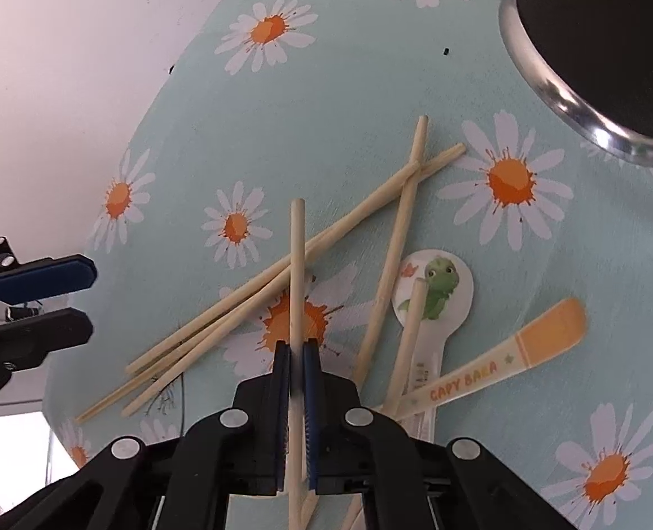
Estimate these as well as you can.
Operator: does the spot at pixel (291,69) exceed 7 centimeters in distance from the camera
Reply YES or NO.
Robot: YES.
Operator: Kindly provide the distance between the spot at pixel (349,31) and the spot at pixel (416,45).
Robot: About 3.5 centimeters.
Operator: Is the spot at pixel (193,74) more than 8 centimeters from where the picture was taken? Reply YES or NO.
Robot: YES.
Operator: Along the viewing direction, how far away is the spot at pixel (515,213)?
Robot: About 11.7 centimeters.
